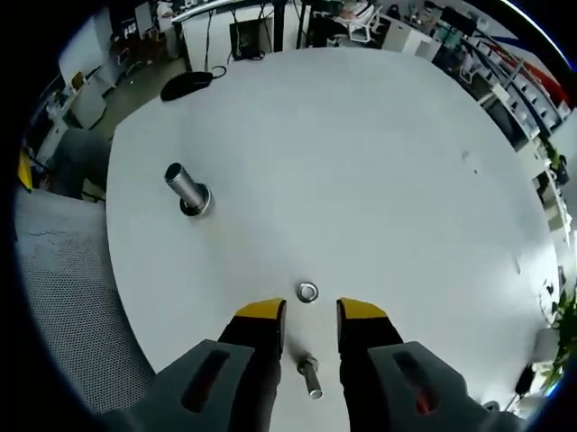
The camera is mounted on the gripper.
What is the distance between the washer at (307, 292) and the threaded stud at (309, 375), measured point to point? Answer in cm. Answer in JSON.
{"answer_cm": 7.7}
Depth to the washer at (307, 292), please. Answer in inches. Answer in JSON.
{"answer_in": 6.4}
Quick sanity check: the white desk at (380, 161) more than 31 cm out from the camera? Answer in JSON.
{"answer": false}
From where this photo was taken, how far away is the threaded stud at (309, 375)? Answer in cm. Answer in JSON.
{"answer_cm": 11.0}
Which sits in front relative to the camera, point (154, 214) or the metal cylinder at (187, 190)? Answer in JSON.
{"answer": "metal cylinder at (187, 190)"}
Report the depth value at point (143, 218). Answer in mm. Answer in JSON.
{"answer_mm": 172}
